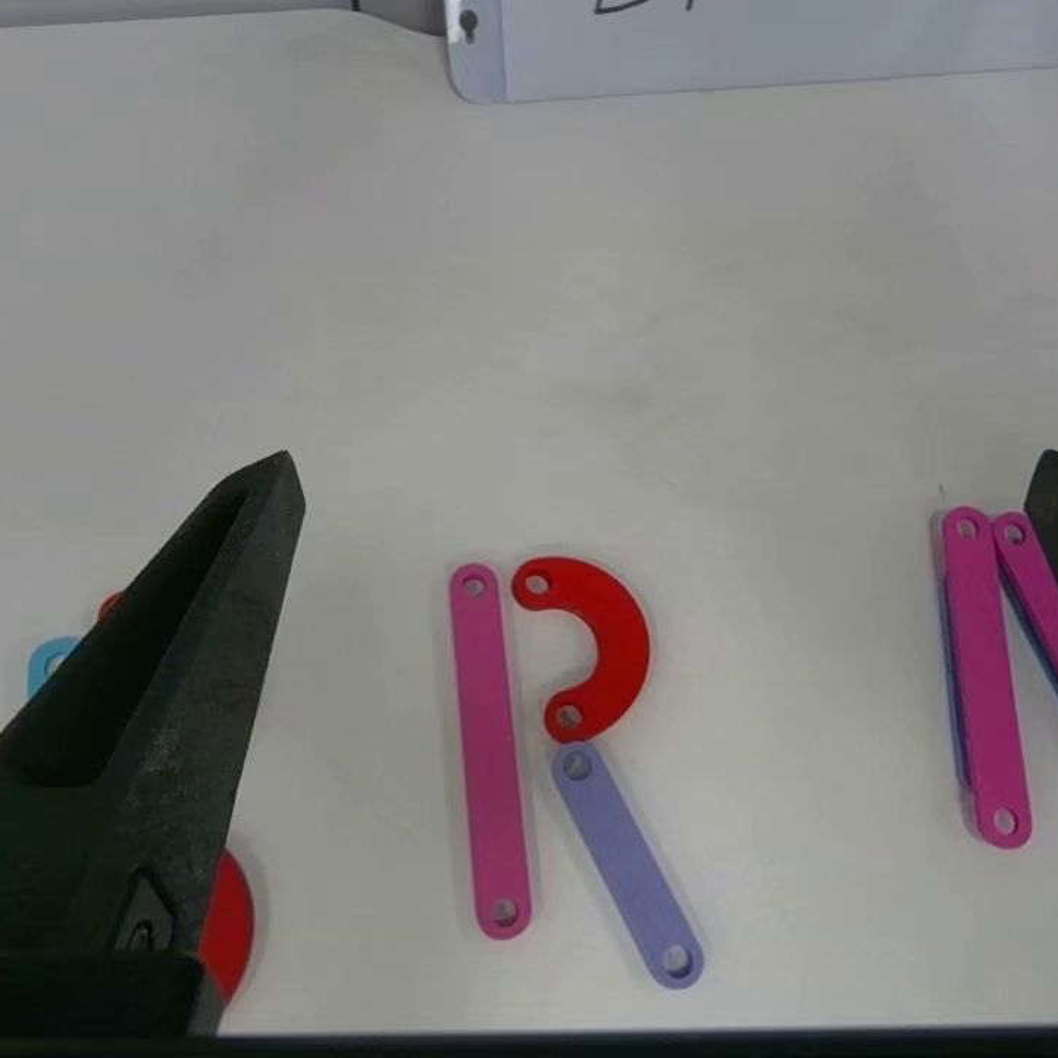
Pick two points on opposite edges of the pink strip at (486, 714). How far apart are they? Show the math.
Real size ~ 12.9 cm
Endpoints: (474, 564), (505, 937)
Size in pixels = sqrt((505 - 474)**2 + (937 - 564)**2) = 374 px
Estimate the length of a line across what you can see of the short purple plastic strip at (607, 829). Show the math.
Real size ~ 8.7 cm
Endpoints: (564, 746), (688, 984)
Size in pixels = sqrt((688 - 564)**2 + (984 - 746)**2) = 268 px
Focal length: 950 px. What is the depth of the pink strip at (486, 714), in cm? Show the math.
Distance from the camera = focal length * real size / size in pixels = 950 * 12.9 / 374 = 32.8 cm
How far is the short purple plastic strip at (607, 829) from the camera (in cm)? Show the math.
Distance from the camera = focal length * real size / size in pixels = 950 * 8.7 / 268 = 30.8 cm
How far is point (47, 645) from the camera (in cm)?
32.7
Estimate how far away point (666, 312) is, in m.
0.42
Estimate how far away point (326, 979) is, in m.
0.30
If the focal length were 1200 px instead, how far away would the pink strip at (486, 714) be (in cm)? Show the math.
Distance from the camera = focal length * real size / size in pixels = 1200 * 12.9 / 374 = 41.4 cm
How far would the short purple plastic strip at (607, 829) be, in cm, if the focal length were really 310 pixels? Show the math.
Distance from the camera = focal length * real size / size in pixels = 310 * 8.7 / 268 = 10.1 cm
